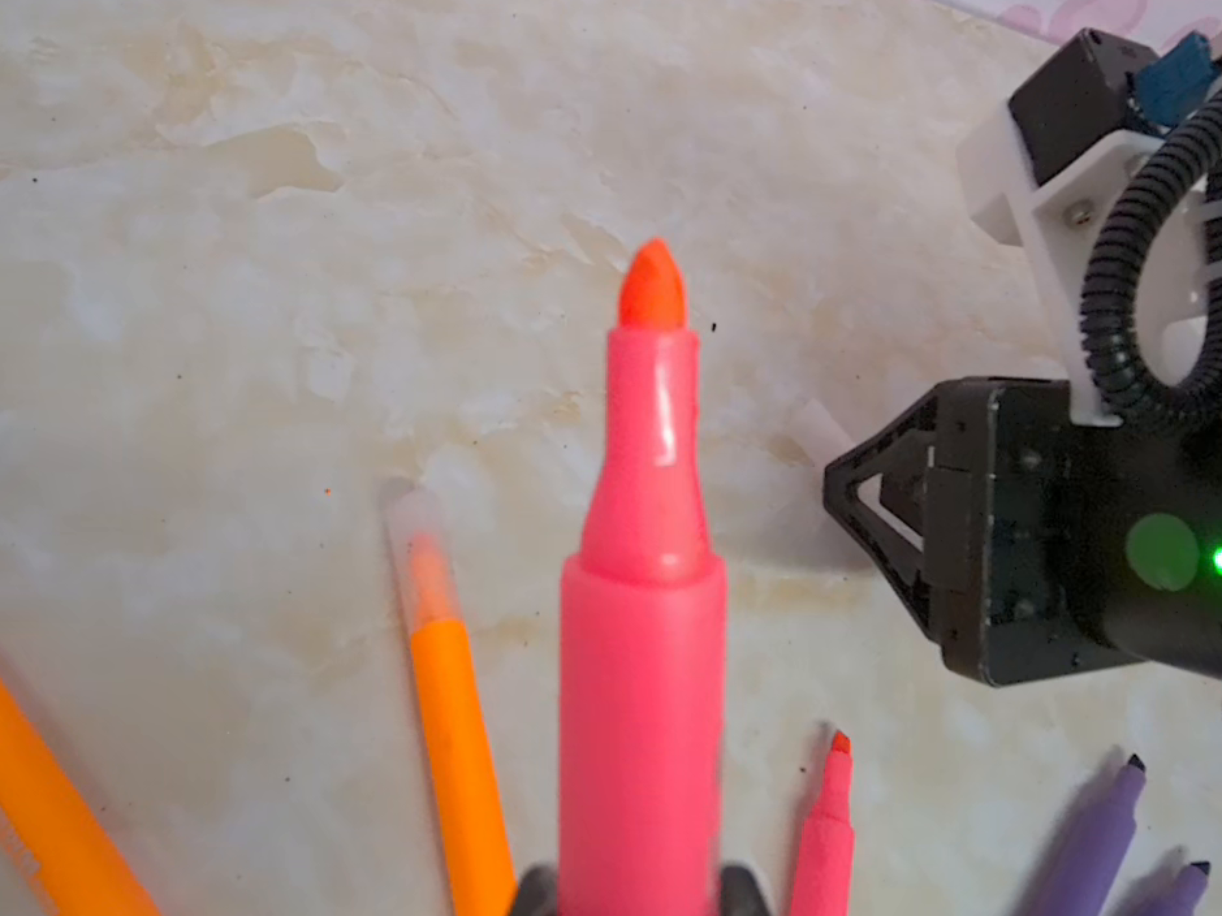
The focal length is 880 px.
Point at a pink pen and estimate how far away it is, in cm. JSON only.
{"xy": [642, 586], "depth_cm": 7.2}
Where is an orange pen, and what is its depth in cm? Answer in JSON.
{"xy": [8, 774], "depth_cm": 18.4}
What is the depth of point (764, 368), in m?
0.33
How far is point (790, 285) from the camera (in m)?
0.36
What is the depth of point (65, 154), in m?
0.27
